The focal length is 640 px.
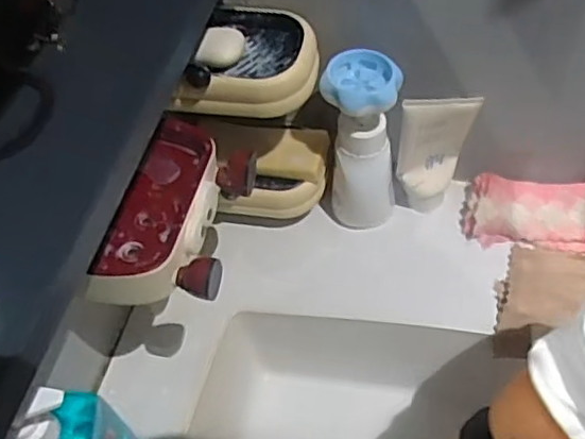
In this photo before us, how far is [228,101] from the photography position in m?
0.561

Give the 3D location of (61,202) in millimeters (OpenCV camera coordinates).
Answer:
(-154, -11, 486)

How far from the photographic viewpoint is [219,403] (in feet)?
2.201

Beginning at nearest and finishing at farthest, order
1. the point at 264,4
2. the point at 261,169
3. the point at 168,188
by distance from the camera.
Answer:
the point at 168,188 → the point at 264,4 → the point at 261,169

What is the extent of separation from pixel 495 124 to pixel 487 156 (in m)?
0.044

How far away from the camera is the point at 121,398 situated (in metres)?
0.602

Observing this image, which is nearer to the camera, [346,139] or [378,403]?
[346,139]

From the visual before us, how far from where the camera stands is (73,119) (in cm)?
47.1

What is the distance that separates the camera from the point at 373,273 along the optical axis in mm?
664

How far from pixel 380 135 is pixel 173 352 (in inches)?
11.05

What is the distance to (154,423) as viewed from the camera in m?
0.587

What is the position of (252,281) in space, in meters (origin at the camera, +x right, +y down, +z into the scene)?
(-0.035, 0.061, 0.658)

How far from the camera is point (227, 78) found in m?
0.547

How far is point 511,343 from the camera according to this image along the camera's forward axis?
1.965 feet

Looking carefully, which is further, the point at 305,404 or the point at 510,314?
the point at 305,404

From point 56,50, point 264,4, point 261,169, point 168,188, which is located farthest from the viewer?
point 261,169

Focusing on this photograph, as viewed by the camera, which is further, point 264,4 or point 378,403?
point 378,403

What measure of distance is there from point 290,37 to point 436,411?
401mm

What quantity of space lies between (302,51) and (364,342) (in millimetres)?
290

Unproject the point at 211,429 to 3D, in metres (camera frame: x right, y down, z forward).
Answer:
(-0.074, 0.207, 0.660)

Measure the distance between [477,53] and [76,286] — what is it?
1.269 ft

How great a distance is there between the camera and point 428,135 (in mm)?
604

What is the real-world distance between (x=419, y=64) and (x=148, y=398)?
394 mm
